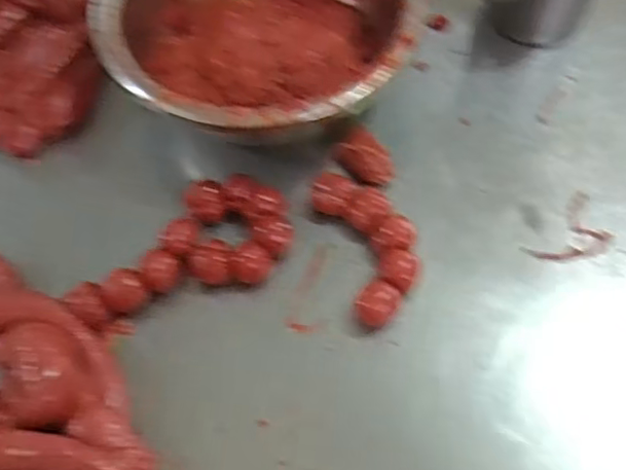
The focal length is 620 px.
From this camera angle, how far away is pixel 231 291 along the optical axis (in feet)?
1.777

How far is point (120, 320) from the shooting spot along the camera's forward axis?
0.530 m

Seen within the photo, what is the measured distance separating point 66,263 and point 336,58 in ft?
1.114

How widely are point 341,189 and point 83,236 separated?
0.280 metres

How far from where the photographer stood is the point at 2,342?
1.647 feet

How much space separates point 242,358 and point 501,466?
0.225m

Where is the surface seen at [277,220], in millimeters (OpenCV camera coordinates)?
(-31, -13, 557)

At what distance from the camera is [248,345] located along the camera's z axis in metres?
0.521

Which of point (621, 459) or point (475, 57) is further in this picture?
point (475, 57)

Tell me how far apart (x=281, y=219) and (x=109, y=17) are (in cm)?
23.3

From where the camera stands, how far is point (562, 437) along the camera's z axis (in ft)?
1.604

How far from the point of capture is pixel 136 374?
0.512 metres

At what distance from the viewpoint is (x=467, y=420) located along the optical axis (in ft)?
1.647

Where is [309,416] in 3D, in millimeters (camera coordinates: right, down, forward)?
(-1, 144, 503)

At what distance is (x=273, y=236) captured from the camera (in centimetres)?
55.2

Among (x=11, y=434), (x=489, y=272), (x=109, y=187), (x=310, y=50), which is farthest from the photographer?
(x=109, y=187)

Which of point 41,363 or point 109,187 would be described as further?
point 109,187

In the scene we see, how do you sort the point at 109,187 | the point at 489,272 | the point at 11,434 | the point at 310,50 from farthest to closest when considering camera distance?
the point at 109,187 > the point at 310,50 > the point at 489,272 > the point at 11,434

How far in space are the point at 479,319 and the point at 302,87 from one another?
0.886 ft

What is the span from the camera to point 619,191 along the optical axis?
0.554m

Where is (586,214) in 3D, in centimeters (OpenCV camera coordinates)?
(24.9, -1.9, 54.9)

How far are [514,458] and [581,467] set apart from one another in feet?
0.173

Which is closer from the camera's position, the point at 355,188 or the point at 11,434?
the point at 11,434
